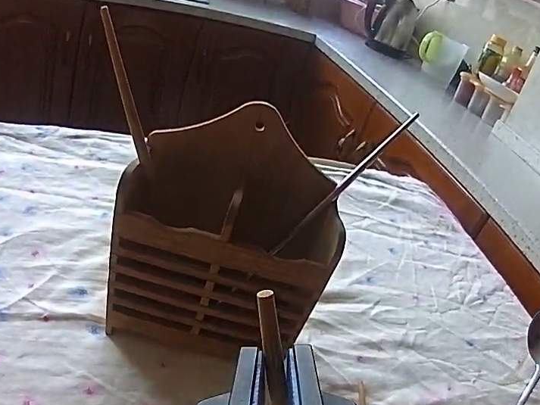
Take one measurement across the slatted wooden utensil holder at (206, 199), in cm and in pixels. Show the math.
True size ≈ 17.9 cm
Edge pixels: (222, 354), (232, 111)
Apparent size = √((232 - 222)² + (354 - 111)²) = 243 px
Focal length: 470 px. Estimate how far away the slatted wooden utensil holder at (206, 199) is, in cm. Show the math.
Depth = focal length · true size / apparent size = 470 · 17.9 / 243 = 34.6 cm
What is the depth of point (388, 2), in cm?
143.1
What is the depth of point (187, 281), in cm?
31.2
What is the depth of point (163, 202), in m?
0.338
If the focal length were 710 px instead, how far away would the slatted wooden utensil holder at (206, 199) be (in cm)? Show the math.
Depth = focal length · true size / apparent size = 710 · 17.9 / 243 = 52.3 cm
